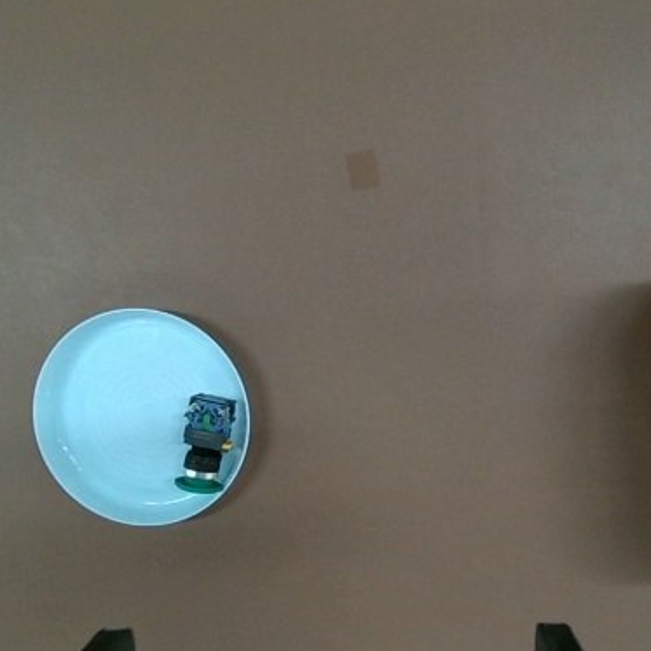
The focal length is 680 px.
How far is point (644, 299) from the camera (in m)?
0.55
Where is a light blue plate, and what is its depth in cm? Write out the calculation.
Pixel: (119, 379)
Endpoints: (141, 309), (141, 524)
Span in pixels = 524 - 309 = 215 px
Physical span ≈ 18.3 cm
Depth = focal length · physical span / span in pixels = 680 · 18.3 / 215 = 57.9 cm
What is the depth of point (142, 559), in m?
0.60
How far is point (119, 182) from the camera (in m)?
0.56
